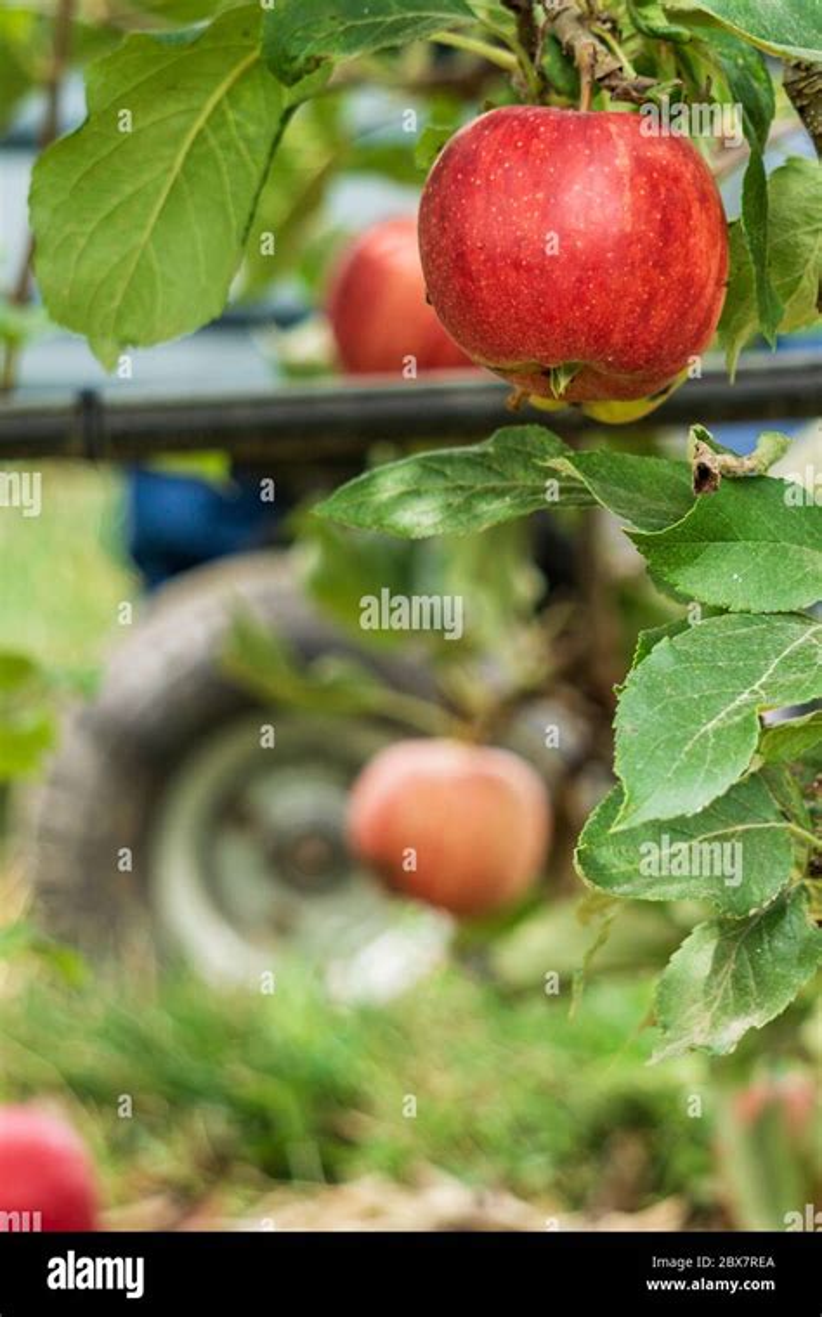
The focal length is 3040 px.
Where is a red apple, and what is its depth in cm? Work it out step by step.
Position in the image: (573, 248)
Opposite edges: (434, 168), (715, 328)
Span in the image = √((715 − 434)² + (328 − 168)²) = 323 px
Actual span ≈ 7.2 cm
Distance = focal length × actual span / span in the image = 3040 × 7.2 / 323 = 67.8 cm
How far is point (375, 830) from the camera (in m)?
1.59
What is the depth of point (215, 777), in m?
2.54
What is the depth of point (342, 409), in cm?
95.1
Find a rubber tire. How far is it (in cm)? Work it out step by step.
Position in the image: (158, 742)
Opposite edges: (37, 912), (287, 555)
Span in the image = √((287 − 37)² + (912 − 555)²) = 436 px
Actual span ≈ 35.6 cm
Distance = focal length × actual span / span in the image = 3040 × 35.6 / 436 = 248.2 cm
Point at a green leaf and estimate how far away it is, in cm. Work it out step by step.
Position in the image: (156, 186)
Opposite edges: (91, 342), (236, 9)
Span in the image = √((236 − 91)² + (342 − 9)²) = 363 px
Actual span ≈ 9.2 cm
Distance = focal length × actual span / span in the image = 3040 × 9.2 / 363 = 77.0 cm
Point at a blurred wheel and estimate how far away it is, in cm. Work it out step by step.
Position in the image: (219, 803)
Opposite edges: (143, 619), (337, 990)
Span in the image = √((337 − 143)² + (990 − 619)²) = 419 px
Actual span ≈ 34.4 cm
Distance = focal length × actual span / span in the image = 3040 × 34.4 / 419 = 249.6 cm
